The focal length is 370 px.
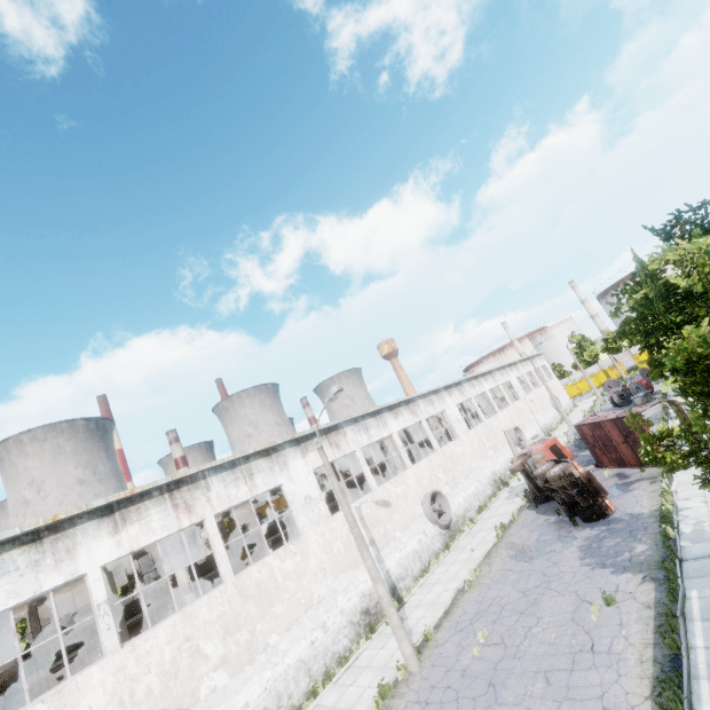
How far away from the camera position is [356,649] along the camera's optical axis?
16030 millimetres

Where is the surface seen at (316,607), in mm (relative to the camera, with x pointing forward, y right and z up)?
(16201, -1709, -11365)

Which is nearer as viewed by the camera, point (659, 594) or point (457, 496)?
point (659, 594)

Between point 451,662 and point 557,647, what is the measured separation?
3637 millimetres

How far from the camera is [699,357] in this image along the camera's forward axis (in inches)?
307

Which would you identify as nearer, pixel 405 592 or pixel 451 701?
pixel 451 701

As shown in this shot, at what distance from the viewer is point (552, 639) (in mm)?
11247

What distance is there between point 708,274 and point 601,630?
406 inches

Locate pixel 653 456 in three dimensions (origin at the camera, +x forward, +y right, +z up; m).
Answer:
(8.33, 6.82, -2.35)

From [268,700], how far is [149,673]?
4.57m

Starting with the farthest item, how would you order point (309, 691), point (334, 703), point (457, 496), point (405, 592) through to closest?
point (457, 496), point (405, 592), point (309, 691), point (334, 703)

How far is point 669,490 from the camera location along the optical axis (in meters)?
16.6

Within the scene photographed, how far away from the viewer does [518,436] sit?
37696 mm

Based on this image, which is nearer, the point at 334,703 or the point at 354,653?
the point at 334,703

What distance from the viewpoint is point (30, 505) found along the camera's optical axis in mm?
76933

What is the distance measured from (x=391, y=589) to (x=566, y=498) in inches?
415

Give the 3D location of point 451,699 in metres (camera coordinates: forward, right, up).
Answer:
(10.81, 2.91, -10.36)

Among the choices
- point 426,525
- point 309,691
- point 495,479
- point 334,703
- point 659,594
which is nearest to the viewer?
point 659,594

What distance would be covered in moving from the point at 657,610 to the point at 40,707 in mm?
17572

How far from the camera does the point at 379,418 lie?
83.7 feet

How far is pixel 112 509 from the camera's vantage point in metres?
13.2

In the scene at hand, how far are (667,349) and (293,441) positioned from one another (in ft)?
53.3

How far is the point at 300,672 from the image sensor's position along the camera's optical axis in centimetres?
1450
